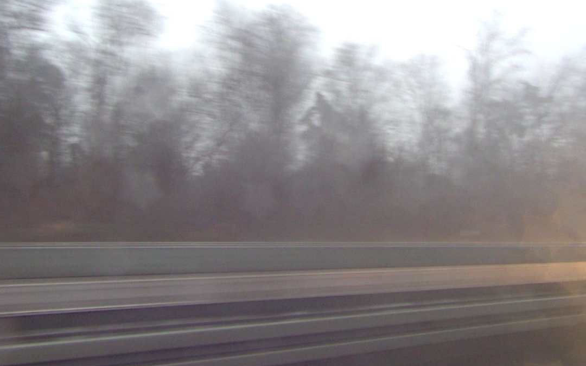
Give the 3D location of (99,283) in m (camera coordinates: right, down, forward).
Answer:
(-1.21, 0.60, 3.23)

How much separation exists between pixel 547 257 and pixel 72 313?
4945 mm

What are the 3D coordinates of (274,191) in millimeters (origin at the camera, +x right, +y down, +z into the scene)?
(-1168, 533, 33545)

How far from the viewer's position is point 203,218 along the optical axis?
1217 inches

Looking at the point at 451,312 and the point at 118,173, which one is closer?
the point at 451,312

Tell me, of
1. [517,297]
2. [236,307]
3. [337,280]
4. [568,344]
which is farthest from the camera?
[568,344]

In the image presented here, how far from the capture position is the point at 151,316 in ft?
12.2

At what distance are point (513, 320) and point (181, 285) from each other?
10.7 feet

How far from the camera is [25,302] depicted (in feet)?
10.5

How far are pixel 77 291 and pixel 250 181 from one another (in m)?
29.1

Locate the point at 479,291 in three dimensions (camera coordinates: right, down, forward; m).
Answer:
(2.15, 1.21, 6.29)

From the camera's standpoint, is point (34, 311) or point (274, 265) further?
point (274, 265)

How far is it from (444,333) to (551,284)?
2817 millimetres

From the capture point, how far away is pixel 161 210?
99.9 feet

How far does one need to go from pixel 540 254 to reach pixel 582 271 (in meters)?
1.73

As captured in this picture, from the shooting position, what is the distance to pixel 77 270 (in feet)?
10.4

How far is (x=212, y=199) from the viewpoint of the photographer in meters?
32.6

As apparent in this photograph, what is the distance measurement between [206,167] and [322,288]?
27.7m

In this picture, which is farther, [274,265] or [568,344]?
[568,344]

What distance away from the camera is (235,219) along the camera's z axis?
105 ft

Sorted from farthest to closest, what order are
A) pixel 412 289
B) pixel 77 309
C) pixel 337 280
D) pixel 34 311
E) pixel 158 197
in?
1. pixel 158 197
2. pixel 412 289
3. pixel 337 280
4. pixel 77 309
5. pixel 34 311

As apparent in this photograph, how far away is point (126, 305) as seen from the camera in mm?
3941

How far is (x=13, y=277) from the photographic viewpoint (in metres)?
3.04
